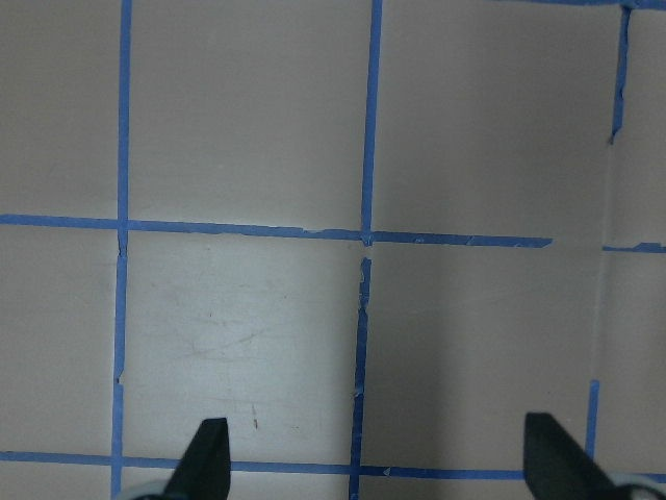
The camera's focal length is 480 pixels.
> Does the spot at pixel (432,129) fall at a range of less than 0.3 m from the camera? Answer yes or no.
No
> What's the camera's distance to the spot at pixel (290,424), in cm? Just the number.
49
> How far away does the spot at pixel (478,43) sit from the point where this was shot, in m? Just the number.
0.47
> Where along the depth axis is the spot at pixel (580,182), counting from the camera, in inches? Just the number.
19
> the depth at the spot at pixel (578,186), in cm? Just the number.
48
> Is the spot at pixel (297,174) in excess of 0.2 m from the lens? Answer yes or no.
Yes
